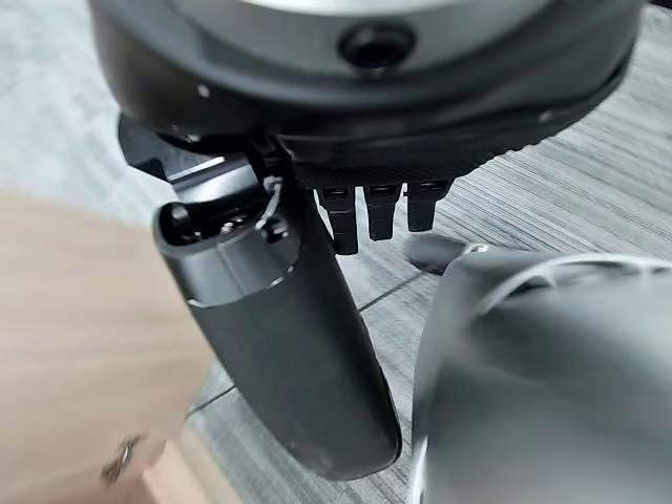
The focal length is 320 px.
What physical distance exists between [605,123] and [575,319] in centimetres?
55.1

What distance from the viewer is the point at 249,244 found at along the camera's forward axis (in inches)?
2.52

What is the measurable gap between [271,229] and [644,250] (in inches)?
24.74

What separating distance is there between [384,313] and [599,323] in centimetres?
46.6

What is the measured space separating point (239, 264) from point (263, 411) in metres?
0.049

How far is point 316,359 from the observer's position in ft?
0.266

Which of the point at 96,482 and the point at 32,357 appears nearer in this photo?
the point at 32,357

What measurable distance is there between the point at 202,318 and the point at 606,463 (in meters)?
0.143

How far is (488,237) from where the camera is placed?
0.546 meters

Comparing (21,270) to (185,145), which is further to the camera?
(21,270)

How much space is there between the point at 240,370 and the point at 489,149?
77 mm

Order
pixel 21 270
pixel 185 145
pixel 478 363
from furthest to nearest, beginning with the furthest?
pixel 21 270
pixel 478 363
pixel 185 145

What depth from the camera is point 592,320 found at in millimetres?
149

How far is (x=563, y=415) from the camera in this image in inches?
4.95

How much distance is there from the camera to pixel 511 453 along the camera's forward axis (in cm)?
12.6

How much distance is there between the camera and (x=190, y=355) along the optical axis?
0.636 metres

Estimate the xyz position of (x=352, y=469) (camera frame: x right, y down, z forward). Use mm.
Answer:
(7, 69, 105)

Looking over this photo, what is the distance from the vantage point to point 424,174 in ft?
0.249

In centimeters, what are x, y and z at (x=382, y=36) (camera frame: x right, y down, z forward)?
(0.7, -3.0, 4.2)

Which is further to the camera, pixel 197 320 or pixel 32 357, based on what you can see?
pixel 32 357

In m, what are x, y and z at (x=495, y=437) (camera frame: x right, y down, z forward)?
(0.069, 0.074, 0.133)

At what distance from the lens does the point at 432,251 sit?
579mm

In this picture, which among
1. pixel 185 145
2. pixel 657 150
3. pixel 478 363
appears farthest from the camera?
pixel 657 150
